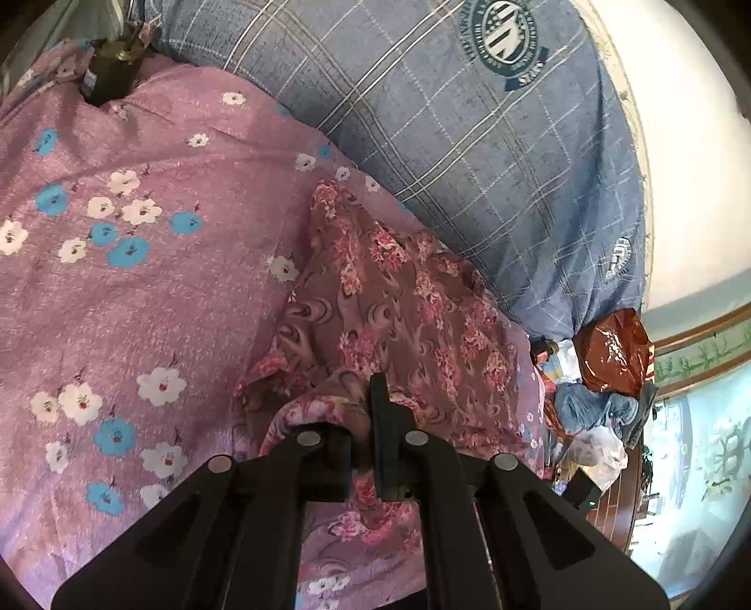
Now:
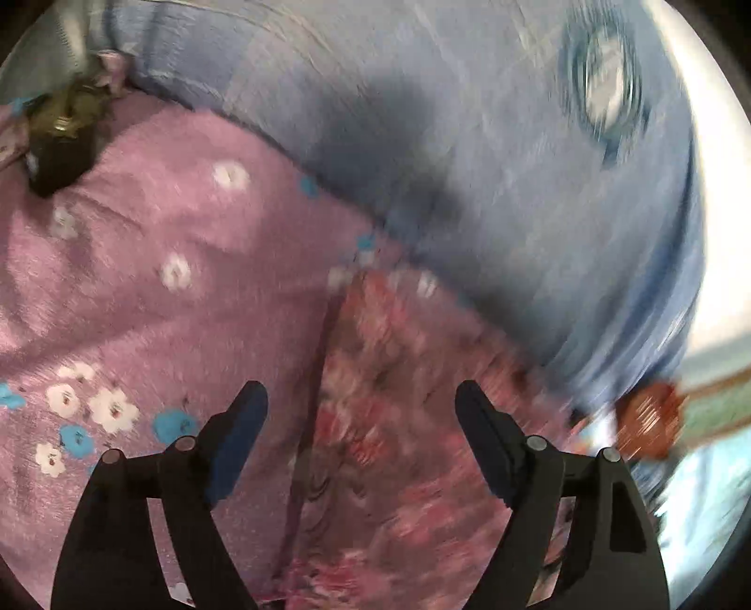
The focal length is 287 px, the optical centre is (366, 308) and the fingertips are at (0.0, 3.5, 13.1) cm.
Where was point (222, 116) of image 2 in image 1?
[223, 67]
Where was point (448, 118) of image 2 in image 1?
[378, 61]
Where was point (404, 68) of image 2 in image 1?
[349, 31]
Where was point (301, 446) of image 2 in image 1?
[277, 252]
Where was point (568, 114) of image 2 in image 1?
[471, 54]
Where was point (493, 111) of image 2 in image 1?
[410, 54]
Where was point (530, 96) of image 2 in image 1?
[438, 42]
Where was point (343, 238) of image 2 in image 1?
[308, 143]
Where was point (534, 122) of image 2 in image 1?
[443, 61]
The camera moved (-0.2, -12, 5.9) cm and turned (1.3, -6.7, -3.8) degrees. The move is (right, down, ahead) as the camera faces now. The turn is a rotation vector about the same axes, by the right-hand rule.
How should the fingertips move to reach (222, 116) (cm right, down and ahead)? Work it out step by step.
Same point in image 1: (223, 67)
Lens distortion: too large to triangulate
Estimated depth ≈ 15.5 cm
Right of the camera ≈ -10.5 cm
Down from the camera ≈ -14.0 cm
Offset = (right, down, depth) - fingertips = (-10.5, -14.0, 15.5) - (0.0, 3.5, 13.1) = (-10.5, -17.5, 2.4) cm
If I closed now, would that point be between the fingertips? no
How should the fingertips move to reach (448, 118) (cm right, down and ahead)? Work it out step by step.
Same point in image 1: (378, 61)
Lens distortion: too large to triangulate
Estimated depth ≈ 15.8 cm
Right of the camera ≈ 5.6 cm
Down from the camera ≈ -12.9 cm
Offset = (right, down, depth) - fingertips = (5.6, -12.9, 15.8) - (0.0, 3.5, 13.1) = (5.6, -16.4, 2.7) cm
If I closed now, would that point be between the fingertips? no
